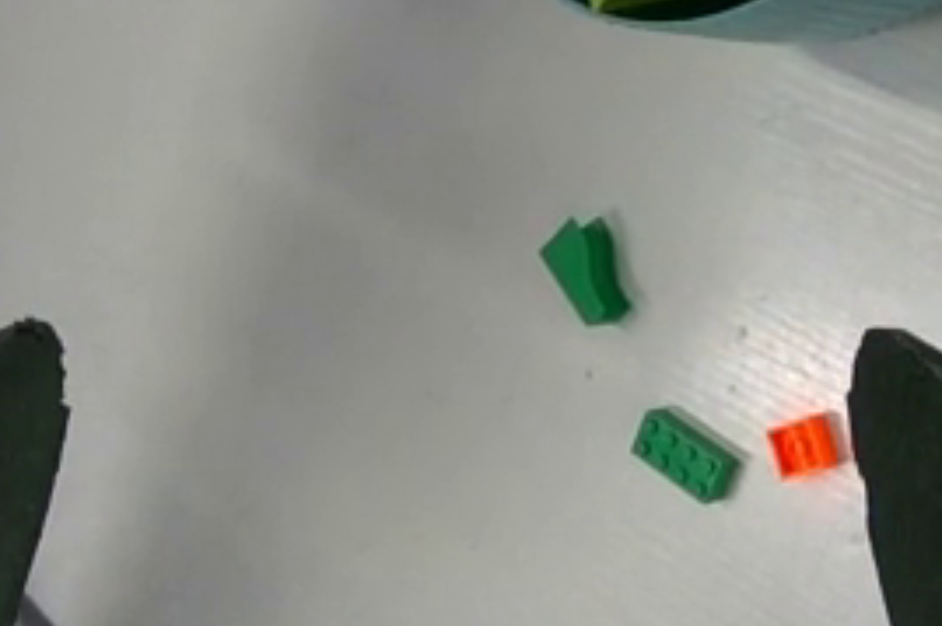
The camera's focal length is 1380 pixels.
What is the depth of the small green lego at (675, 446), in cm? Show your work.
Actual span: about 3.5 cm
Edges: (641, 422), (729, 485)
Span in the image = sqrt((729 - 641)^2 + (485 - 422)^2) = 108 px
Distance = focal length * actual span / span in the image = 1380 * 3.5 / 108 = 44.7 cm
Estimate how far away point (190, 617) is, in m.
0.628
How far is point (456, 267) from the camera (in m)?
0.513
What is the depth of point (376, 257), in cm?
54.2
